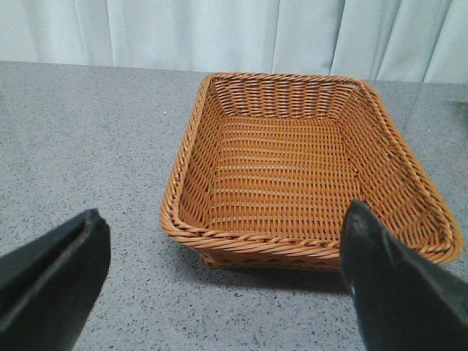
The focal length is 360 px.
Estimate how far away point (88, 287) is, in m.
0.088
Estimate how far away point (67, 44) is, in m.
0.690
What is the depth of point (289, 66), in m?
0.703
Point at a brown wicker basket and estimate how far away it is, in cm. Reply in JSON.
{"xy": [306, 240], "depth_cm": 26.9}
